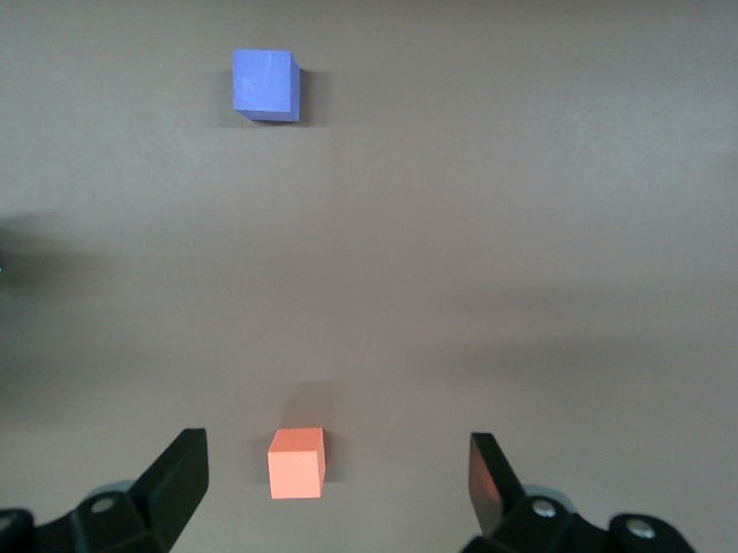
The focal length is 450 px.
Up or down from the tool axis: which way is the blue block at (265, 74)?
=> Move the gripper up.
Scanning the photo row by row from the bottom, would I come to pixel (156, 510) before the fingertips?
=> Yes.
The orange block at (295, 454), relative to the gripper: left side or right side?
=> Easy: left.
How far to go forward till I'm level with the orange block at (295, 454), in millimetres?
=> Close to 354 millimetres.
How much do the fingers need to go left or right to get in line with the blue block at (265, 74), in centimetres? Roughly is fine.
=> It comes to 10 centimetres to the left.
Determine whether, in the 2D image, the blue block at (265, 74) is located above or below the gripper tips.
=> In the 2D image, the blue block at (265, 74) is above the gripper tips.
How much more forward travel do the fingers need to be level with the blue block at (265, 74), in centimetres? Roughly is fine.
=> Around 32 centimetres to go.
